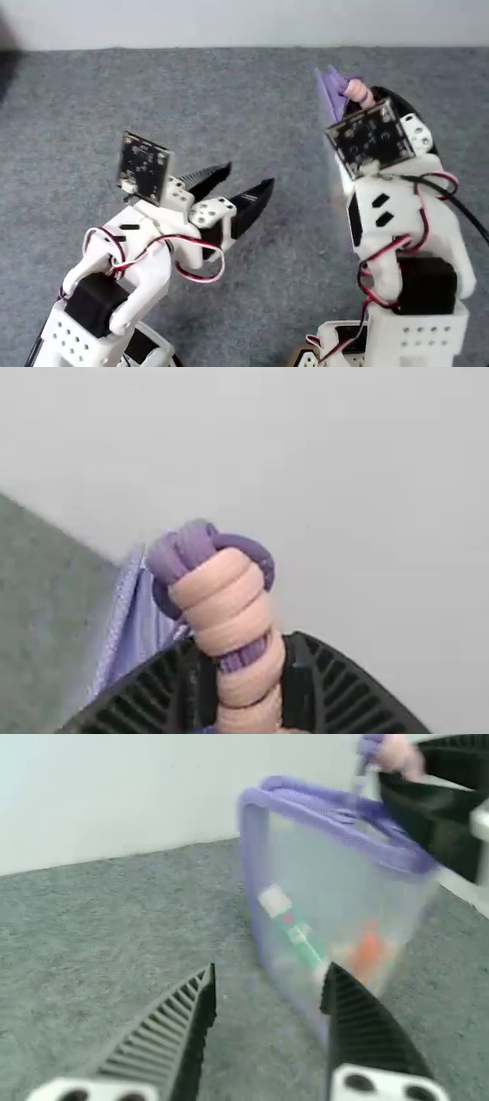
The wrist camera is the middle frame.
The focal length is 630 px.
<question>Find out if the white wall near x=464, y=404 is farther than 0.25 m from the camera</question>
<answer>Yes.</answer>
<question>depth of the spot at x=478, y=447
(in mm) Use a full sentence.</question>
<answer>Along the camera's viewing axis, the spot at x=478, y=447 is 490 mm out.</answer>
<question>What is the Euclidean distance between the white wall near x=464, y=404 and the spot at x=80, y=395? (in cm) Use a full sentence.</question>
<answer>In the real scene, the white wall near x=464, y=404 and the spot at x=80, y=395 are separated by 29.8 cm, point to point.</answer>
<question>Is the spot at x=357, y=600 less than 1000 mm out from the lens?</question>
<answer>Yes.</answer>
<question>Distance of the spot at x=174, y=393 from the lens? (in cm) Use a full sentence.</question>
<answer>Along the camera's viewing axis, the spot at x=174, y=393 is 48.7 cm out.</answer>
